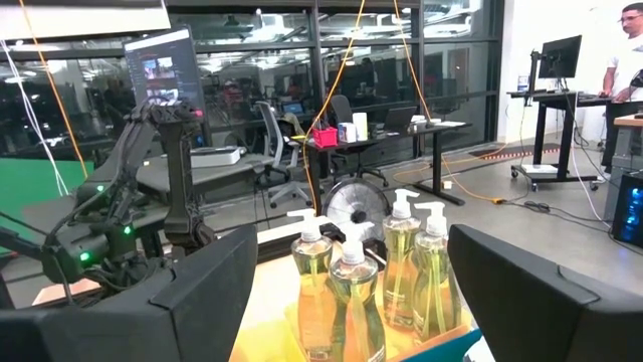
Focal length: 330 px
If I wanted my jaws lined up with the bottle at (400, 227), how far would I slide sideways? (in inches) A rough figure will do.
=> Right 4 in
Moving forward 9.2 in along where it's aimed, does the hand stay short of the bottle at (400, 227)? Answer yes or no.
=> Yes
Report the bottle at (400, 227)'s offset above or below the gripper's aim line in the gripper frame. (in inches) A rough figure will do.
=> Down 8 in
